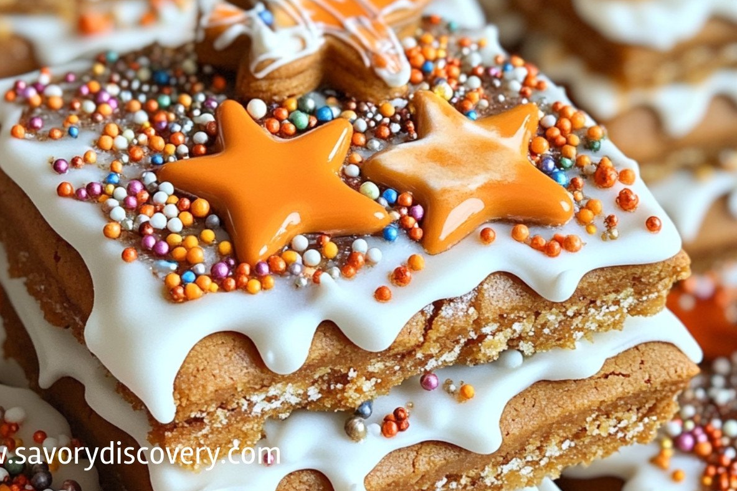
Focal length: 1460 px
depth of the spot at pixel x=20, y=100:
160 mm
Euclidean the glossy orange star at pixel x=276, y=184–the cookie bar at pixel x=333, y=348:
17 mm
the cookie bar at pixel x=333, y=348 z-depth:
139 mm
